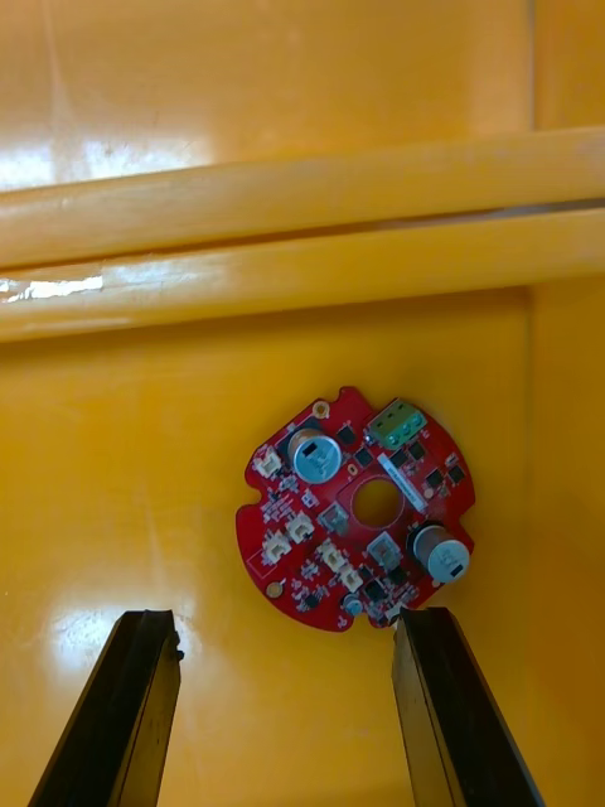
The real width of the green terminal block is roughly 1.7 cm.
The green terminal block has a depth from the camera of 17.1 cm.
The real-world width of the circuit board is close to 9.2 cm.
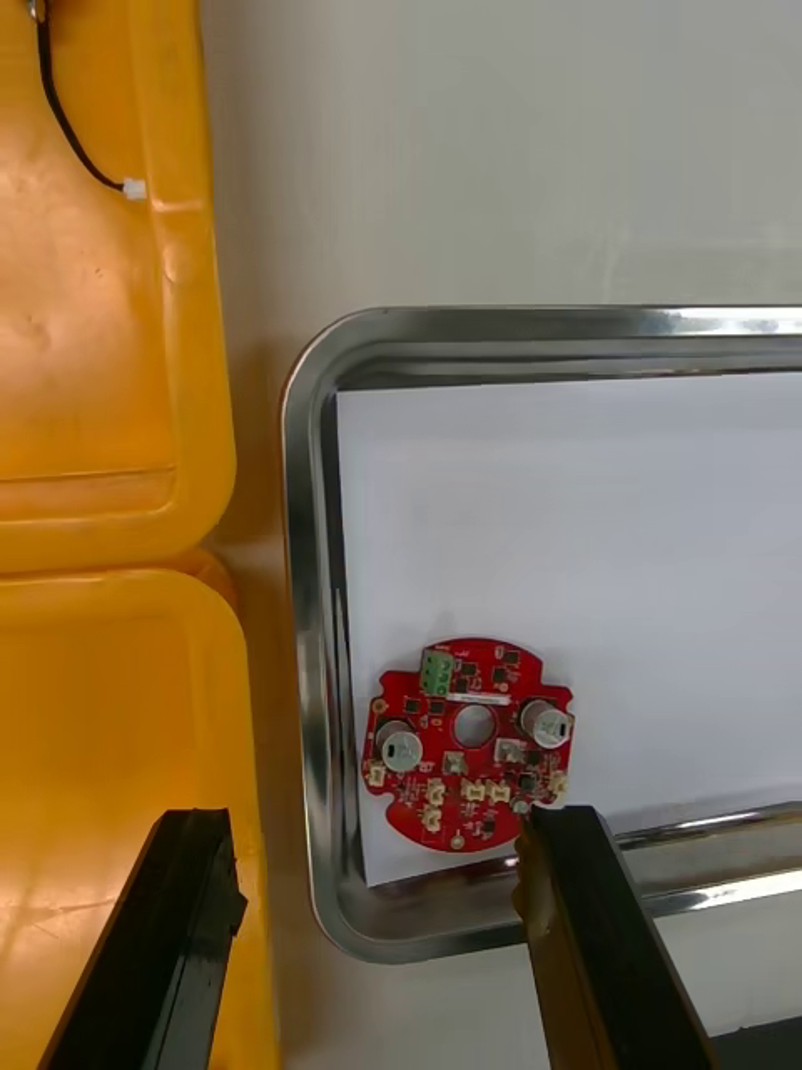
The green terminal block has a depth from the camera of 27.2 cm.
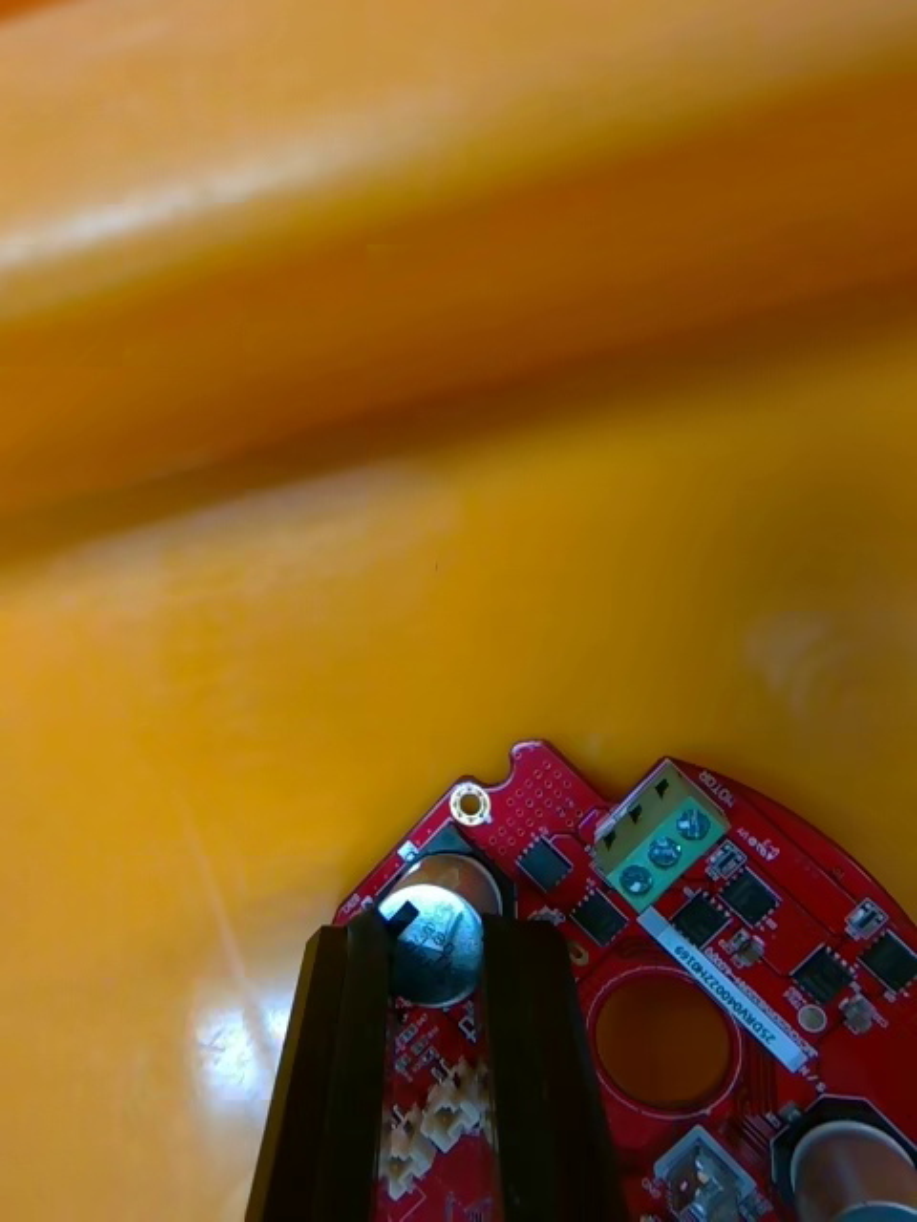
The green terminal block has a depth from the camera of 11.0 cm.
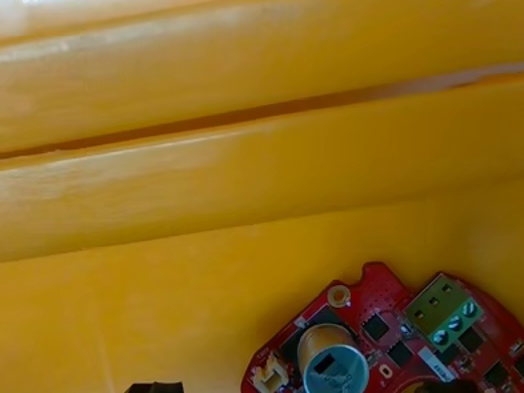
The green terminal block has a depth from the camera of 13.6 cm.
